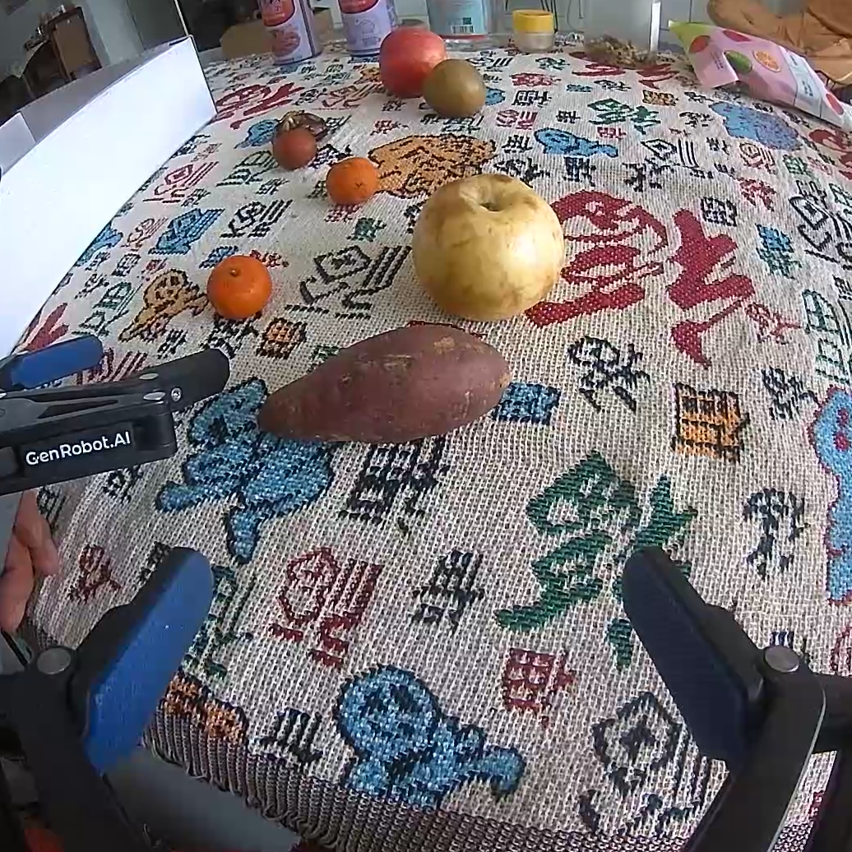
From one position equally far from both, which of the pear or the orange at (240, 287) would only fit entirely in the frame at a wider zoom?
The pear

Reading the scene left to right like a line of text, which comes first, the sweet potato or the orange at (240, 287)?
The orange

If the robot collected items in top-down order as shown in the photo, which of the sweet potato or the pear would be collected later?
The sweet potato

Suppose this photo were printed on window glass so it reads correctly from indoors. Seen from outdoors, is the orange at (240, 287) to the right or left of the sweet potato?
Right

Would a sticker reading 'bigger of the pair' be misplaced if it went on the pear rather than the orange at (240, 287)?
No

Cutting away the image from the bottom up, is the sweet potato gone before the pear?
Yes

